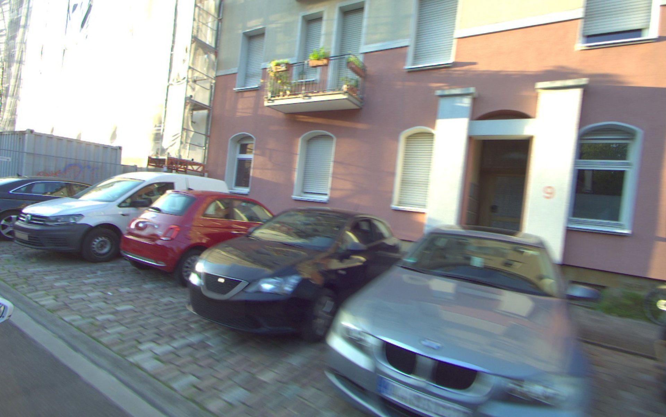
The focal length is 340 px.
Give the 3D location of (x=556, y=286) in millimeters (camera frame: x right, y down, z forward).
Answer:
(2070, 620, 3195)

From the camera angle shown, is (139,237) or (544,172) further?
(544,172)

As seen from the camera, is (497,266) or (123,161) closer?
(497,266)

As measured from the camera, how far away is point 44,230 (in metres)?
5.77

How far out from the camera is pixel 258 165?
11.6 meters

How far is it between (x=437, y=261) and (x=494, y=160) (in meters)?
6.29

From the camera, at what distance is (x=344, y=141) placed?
9.76 meters

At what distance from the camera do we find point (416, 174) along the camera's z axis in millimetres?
8991

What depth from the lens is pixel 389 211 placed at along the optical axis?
355 inches

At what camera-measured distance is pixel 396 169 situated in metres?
8.91

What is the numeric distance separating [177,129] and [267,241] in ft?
35.8

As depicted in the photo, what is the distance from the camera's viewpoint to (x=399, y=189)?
9.13 metres

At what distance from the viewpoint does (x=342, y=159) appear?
32.1 feet

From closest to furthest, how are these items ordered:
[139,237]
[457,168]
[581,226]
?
[139,237] < [581,226] < [457,168]

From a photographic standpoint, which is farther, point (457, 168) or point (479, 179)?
point (479, 179)

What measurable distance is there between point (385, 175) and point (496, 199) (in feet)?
10.8

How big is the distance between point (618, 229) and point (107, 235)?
9.81 m

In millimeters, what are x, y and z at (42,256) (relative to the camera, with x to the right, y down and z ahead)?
(-5524, 700, 6480)

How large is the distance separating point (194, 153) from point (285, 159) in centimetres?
453

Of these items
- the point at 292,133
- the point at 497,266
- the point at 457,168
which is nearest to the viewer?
the point at 497,266

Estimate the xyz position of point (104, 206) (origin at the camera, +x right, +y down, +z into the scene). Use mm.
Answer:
(-4302, -196, 6391)

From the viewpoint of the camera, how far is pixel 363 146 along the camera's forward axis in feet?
31.1

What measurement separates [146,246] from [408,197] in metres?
6.27
